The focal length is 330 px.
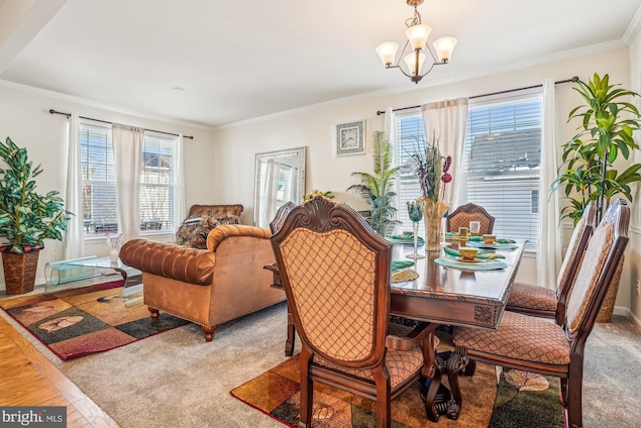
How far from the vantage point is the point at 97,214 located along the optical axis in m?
4.86

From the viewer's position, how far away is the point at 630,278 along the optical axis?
3.03m

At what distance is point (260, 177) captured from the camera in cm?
575

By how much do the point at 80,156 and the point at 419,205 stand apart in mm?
4809

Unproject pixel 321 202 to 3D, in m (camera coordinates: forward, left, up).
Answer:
(1.14, 0.00, 0.04)

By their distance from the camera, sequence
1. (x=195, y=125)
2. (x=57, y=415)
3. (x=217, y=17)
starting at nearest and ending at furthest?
(x=57, y=415), (x=217, y=17), (x=195, y=125)

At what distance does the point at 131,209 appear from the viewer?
5.17 m

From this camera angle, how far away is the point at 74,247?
14.8 ft

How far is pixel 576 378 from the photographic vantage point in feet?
4.22

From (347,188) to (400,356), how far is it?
356cm

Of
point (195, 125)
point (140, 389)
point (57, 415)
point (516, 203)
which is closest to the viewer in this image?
point (57, 415)

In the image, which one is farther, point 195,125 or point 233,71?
point 195,125

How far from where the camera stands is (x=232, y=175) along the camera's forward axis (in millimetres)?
6219

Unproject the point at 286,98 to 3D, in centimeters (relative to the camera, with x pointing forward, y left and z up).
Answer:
(474, 49, 166)

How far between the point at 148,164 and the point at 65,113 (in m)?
1.30

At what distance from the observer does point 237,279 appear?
2656mm

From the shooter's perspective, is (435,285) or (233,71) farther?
(233,71)

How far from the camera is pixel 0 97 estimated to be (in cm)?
395

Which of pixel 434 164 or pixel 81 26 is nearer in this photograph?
pixel 434 164

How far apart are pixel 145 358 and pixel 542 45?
4324 mm

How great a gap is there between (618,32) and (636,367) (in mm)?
2781

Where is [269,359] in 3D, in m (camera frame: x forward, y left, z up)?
(2.23, 0.35, -0.98)

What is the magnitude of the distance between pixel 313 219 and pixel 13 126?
485 centimetres
